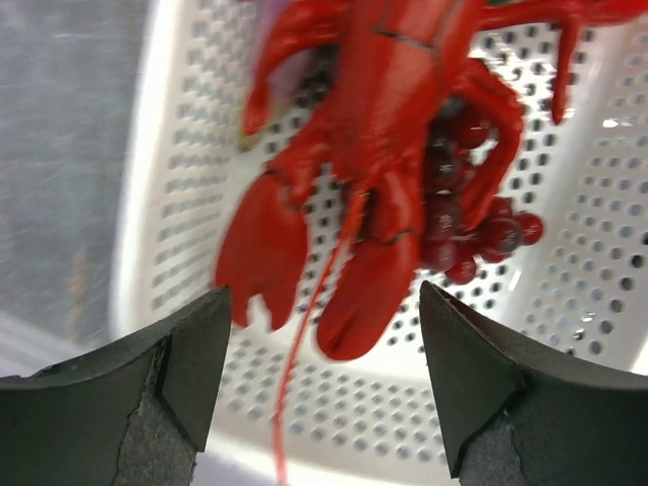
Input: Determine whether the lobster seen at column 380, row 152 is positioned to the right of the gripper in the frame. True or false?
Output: True
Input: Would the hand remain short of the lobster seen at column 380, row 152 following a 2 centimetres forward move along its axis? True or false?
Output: True
